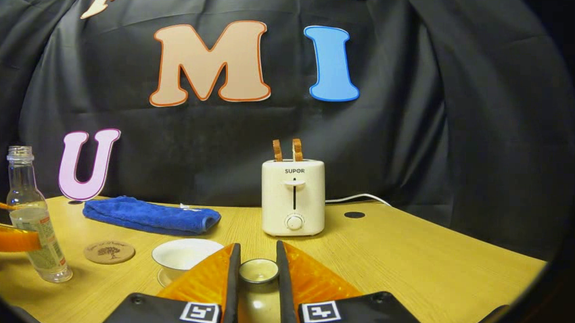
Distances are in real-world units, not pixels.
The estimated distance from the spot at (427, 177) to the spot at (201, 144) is 86.7 cm.
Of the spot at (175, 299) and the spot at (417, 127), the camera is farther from the spot at (417, 127).
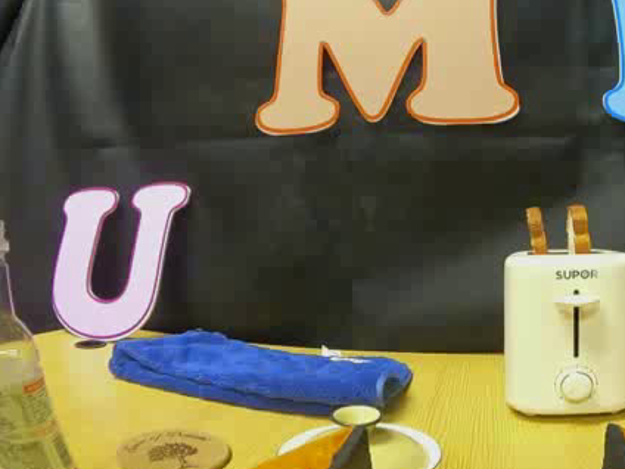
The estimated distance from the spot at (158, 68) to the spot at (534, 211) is 72.3 cm.
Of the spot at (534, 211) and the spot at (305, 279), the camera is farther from the spot at (305, 279).
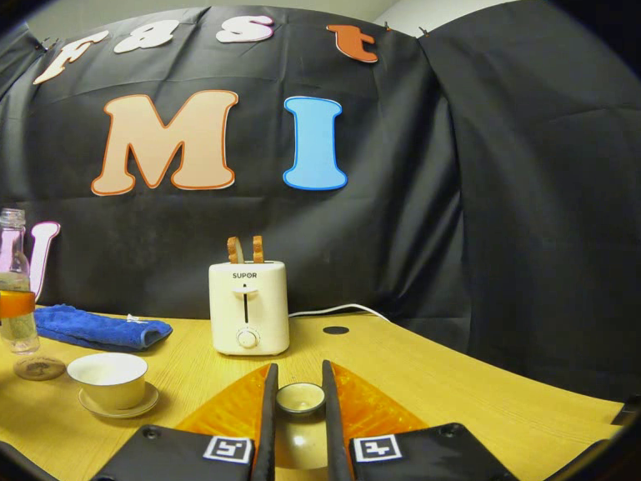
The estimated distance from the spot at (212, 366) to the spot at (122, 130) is 70.1 cm.
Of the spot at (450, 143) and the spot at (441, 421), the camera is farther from the spot at (450, 143).
